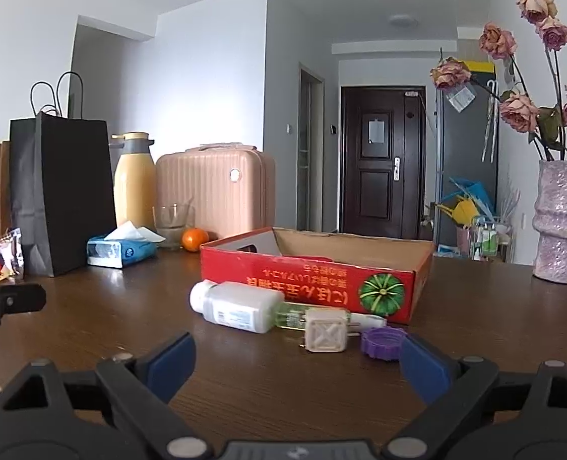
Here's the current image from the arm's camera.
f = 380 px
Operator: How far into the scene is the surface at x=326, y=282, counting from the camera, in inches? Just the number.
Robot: 19.3
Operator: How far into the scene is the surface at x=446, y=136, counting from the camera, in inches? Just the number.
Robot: 118.8
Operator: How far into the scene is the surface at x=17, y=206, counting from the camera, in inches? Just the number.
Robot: 25.4
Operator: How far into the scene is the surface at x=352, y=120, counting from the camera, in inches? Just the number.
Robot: 200.7
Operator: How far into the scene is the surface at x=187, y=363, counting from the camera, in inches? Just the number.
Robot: 4.7
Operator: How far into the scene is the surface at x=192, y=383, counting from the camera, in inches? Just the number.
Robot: 12.6
